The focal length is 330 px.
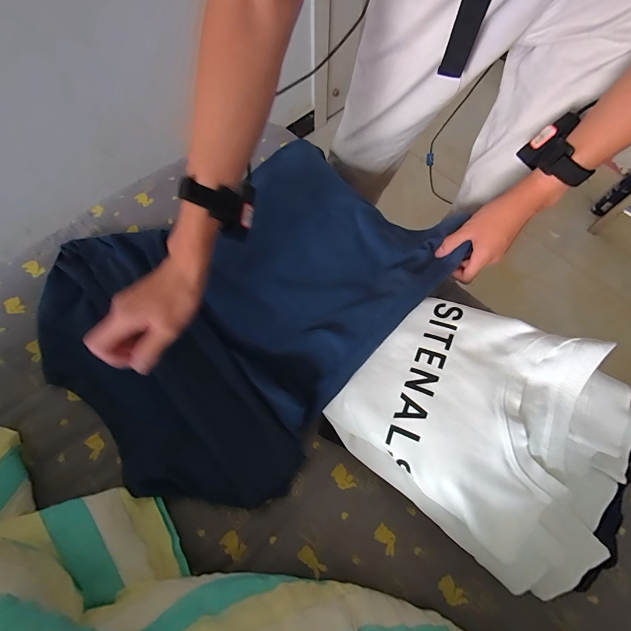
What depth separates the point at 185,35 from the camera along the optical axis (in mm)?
640

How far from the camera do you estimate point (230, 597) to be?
33.7 centimetres

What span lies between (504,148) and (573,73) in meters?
0.113

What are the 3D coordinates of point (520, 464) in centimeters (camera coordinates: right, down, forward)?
(23.6, 17.2, 37.8)

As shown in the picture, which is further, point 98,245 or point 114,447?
point 98,245

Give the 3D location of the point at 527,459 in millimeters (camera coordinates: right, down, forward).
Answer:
(245, 167, 381)

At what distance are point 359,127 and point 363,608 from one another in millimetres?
701

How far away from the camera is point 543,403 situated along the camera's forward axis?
0.397m

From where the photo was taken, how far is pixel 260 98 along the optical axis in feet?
1.103

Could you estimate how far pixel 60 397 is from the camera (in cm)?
48.3

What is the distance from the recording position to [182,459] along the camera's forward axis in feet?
1.442

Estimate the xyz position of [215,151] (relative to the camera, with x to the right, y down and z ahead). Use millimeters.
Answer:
(-103, -169, 338)

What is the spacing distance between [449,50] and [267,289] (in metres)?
0.420

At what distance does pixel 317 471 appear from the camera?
0.460 metres

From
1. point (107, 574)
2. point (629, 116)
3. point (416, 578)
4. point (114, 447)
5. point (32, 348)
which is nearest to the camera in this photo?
point (629, 116)

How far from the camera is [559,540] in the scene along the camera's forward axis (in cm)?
37.4

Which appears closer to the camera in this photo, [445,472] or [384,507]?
[445,472]

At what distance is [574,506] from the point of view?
15.15 inches

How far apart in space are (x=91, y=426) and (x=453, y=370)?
1.656ft

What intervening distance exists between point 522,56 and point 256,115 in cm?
43.4

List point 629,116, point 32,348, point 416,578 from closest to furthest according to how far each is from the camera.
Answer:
point 629,116 → point 416,578 → point 32,348

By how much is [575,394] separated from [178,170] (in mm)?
736

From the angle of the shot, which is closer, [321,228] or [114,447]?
[114,447]
